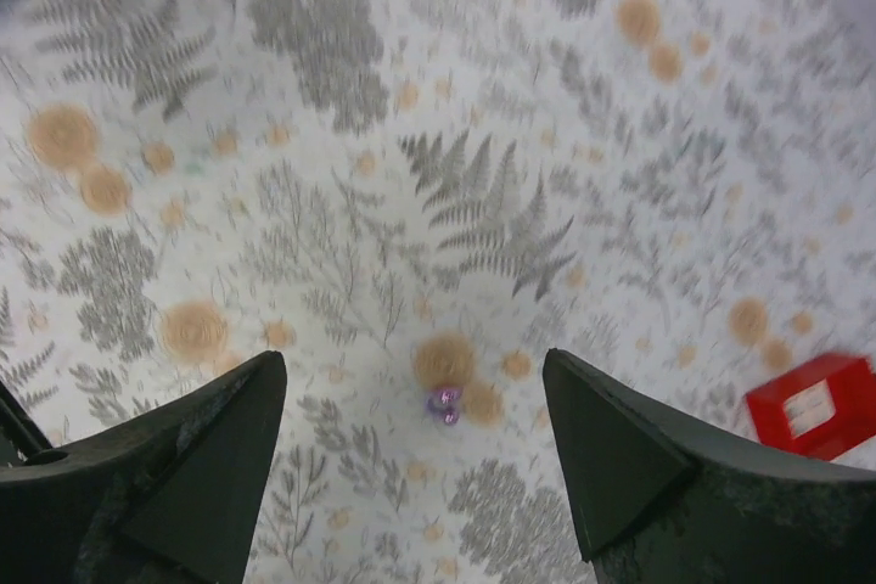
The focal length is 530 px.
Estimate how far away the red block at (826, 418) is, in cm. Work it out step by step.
Real size: about 7.3 cm
Edge pixels: (799, 366), (843, 451)
Size in the image = sqrt((843 - 799)^2 + (451 - 366)^2) = 96 px
Depth = focal length * real size / size in the image = 530 * 7.3 / 96 = 40.3 cm
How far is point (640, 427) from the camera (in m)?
0.09
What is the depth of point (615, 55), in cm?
41.2
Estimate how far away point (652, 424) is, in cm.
8.9
